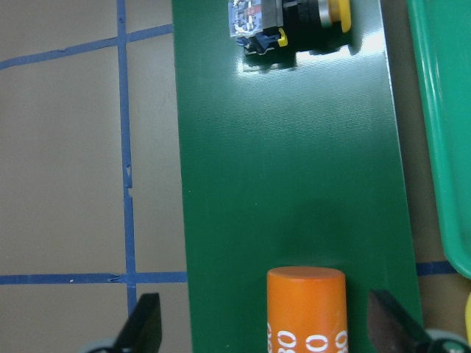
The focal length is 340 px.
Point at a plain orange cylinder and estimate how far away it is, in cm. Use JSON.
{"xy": [306, 296], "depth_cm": 19.4}
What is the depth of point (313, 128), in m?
0.24
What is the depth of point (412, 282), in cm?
21.0
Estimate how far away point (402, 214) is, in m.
0.21
